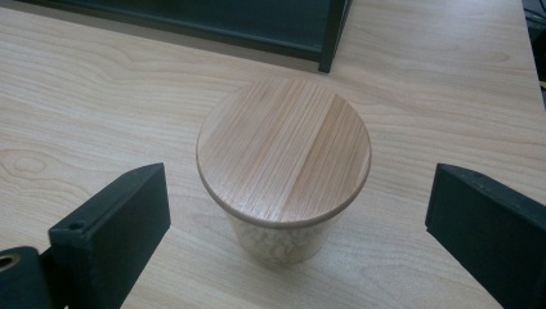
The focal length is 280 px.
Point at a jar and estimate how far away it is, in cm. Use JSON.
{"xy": [303, 213], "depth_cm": 9.4}
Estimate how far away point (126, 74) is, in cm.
25.0
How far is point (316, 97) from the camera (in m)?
0.12
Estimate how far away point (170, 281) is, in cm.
16.3
